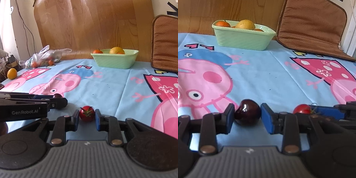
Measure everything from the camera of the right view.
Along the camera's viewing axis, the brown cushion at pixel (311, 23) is 54 cm out.
